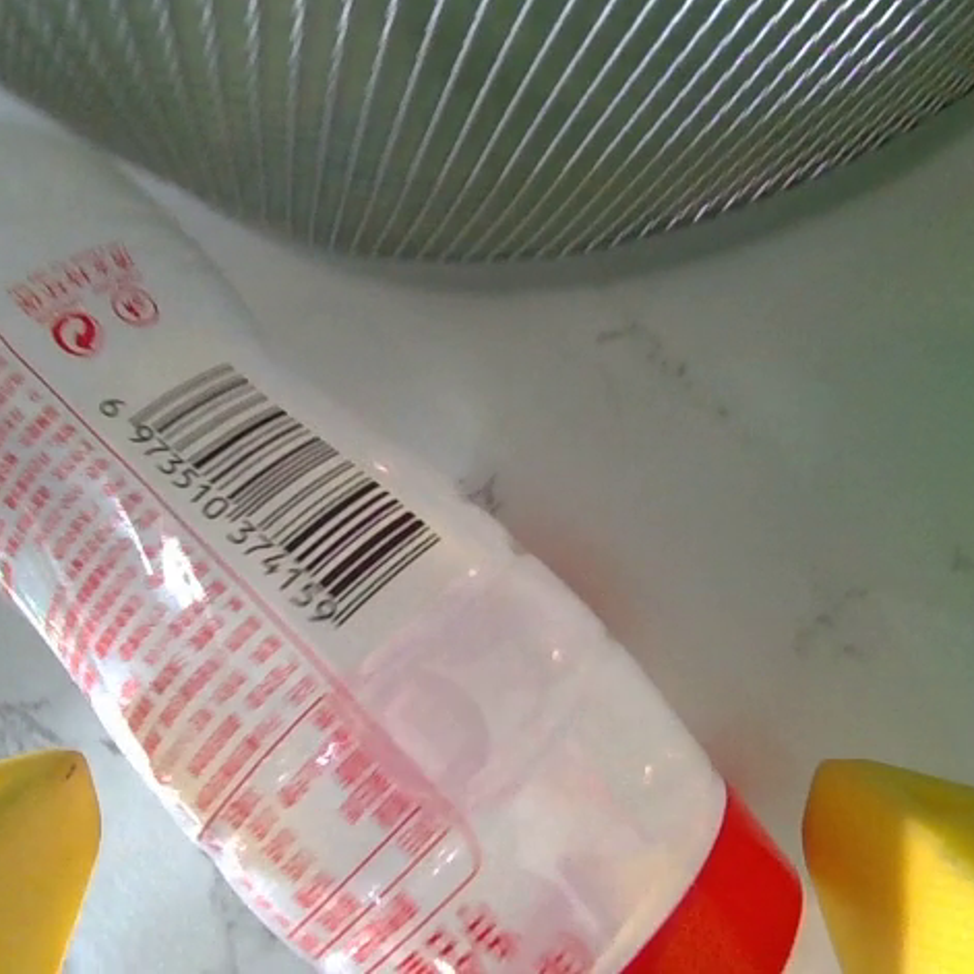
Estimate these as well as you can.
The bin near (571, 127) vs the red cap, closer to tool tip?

red cap

